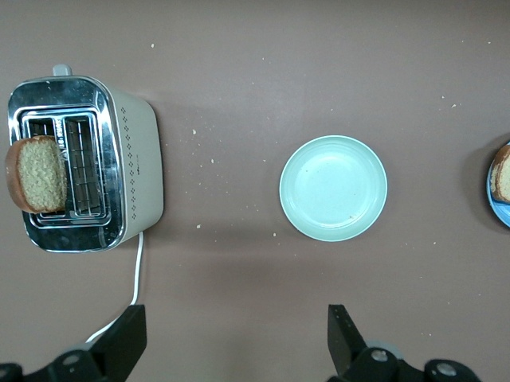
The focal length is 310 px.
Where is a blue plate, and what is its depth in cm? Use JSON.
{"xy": [333, 183], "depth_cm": 58.5}
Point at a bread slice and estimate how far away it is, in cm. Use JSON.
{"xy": [34, 162], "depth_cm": 40.8}
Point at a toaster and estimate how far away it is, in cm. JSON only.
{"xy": [103, 127], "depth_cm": 41.7}
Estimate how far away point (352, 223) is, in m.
0.589
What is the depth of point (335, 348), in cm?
13.3
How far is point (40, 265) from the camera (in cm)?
64.3
